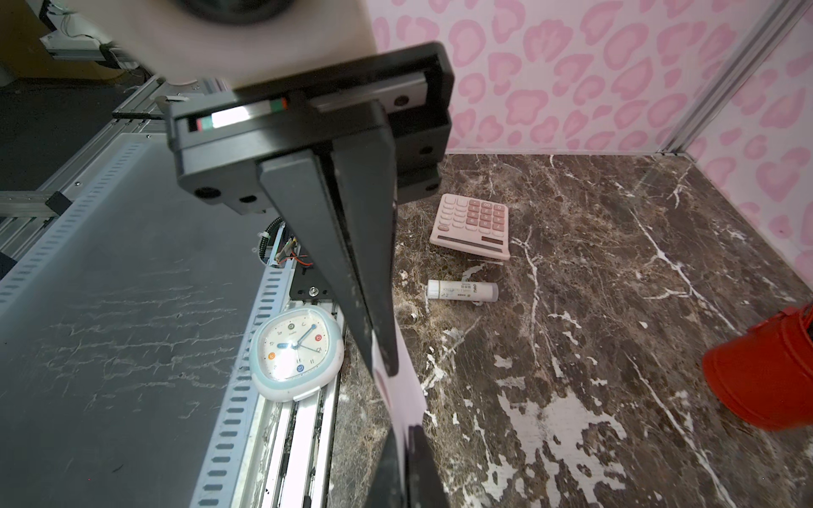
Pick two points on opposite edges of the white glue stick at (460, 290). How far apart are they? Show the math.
Physical size ≈ 9.9 cm
Edge pixels: (427, 289), (498, 292)
Size in pixels = √((498 - 427)² + (292 - 289)²) = 71 px
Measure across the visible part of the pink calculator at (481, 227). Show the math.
Physical size ≈ 11.8 cm
Edge pixels: (435, 218), (508, 233)
Size in pixels = √((508 - 435)² + (233 - 218)²) = 75 px
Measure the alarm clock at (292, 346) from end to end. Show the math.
Physical size ≈ 9.9 cm
Edge pixels: (278, 314), (314, 393)
Size in pixels = √((314 - 278)² + (393 - 314)²) = 87 px
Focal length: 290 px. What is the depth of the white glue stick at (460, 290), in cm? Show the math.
Depth = focal length × physical size / size in pixels = 290 × 9.9 / 71 = 40.4 cm
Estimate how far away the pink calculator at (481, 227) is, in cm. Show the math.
Depth = focal length × physical size / size in pixels = 290 × 11.8 / 75 = 45.6 cm
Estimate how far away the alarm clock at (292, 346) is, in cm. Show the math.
Depth = focal length × physical size / size in pixels = 290 × 9.9 / 87 = 33.0 cm
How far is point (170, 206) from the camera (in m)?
0.50
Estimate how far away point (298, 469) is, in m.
0.30
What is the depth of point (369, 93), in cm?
9.9
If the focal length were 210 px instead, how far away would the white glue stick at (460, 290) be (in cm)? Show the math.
Depth = focal length × physical size / size in pixels = 210 × 9.9 / 71 = 29.3 cm
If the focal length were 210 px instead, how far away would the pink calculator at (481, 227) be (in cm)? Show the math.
Depth = focal length × physical size / size in pixels = 210 × 11.8 / 75 = 33.0 cm
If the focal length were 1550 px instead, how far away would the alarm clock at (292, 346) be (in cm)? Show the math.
Depth = focal length × physical size / size in pixels = 1550 × 9.9 / 87 = 176.4 cm
